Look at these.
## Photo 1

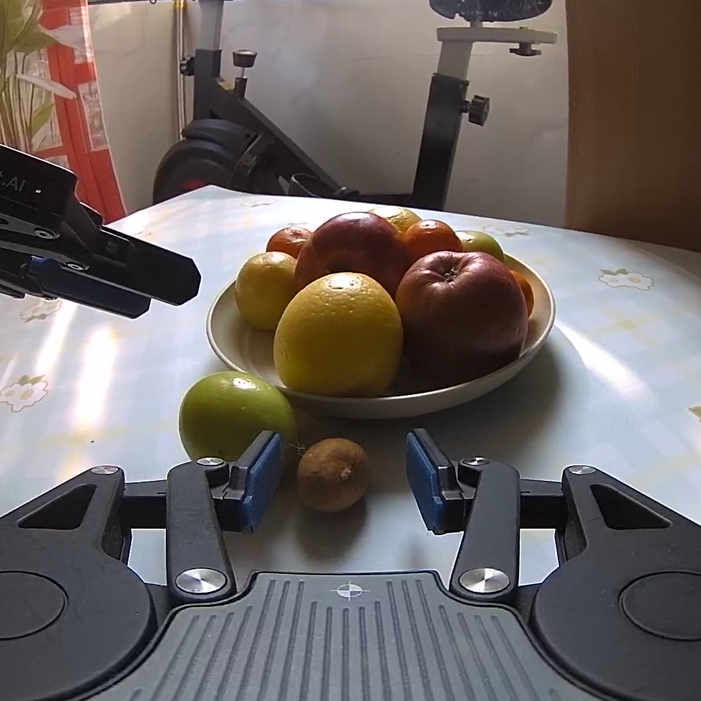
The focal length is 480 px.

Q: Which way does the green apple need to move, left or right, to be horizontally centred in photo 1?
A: Right
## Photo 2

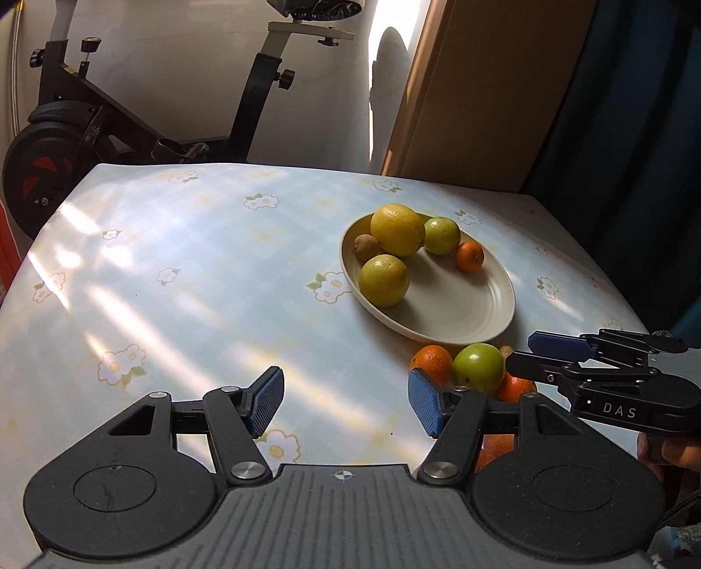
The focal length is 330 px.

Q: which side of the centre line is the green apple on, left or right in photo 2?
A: Right
